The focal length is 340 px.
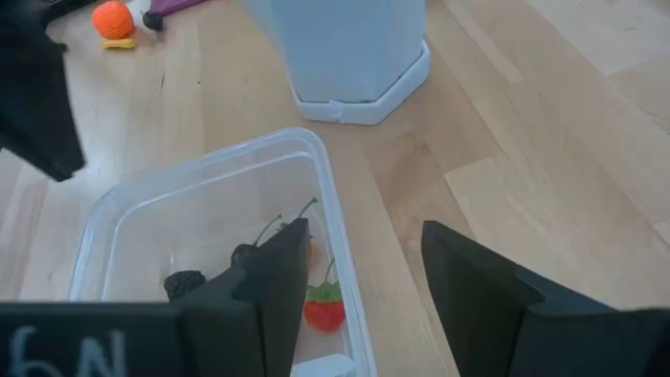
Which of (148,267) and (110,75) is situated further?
(110,75)

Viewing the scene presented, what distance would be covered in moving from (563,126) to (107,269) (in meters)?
0.322

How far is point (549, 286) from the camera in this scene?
67 mm

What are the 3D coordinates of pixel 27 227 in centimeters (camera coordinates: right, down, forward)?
(-30.4, 3.9, 33.8)

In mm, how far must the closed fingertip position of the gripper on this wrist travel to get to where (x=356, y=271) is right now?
126

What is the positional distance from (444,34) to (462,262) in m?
0.290

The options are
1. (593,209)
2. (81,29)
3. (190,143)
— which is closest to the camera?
(593,209)

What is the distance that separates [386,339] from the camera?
20.4 cm

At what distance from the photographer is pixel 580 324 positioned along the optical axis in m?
0.048

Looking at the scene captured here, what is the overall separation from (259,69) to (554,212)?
295 millimetres

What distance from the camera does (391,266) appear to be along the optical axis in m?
0.225

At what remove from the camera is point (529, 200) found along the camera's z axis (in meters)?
0.221

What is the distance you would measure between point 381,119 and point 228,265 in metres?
0.164

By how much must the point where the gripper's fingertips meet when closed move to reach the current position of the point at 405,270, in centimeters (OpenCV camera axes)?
(3.5, 3.4, 11.1)

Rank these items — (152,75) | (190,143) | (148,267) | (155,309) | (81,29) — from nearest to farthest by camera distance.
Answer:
1. (155,309)
2. (148,267)
3. (190,143)
4. (152,75)
5. (81,29)

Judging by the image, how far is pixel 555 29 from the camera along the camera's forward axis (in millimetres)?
282

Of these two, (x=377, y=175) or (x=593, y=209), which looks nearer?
(x=593, y=209)

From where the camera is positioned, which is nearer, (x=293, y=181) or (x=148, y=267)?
(x=293, y=181)

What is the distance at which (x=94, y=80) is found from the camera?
17.38 inches

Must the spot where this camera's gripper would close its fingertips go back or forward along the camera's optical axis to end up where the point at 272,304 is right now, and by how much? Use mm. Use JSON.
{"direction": "back", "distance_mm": 44}

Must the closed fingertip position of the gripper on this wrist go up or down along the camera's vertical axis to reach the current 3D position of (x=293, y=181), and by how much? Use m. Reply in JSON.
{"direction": "up", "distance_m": 0.023}

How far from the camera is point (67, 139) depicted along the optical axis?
0.709ft

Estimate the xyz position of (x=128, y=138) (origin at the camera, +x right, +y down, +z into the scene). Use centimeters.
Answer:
(-21.9, -5.3, 36.3)

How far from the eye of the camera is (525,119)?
250 millimetres

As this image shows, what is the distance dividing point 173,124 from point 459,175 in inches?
11.16

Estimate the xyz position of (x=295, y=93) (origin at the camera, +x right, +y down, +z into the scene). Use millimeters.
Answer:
(-31, -77, 281)

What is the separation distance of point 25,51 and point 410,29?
239 mm
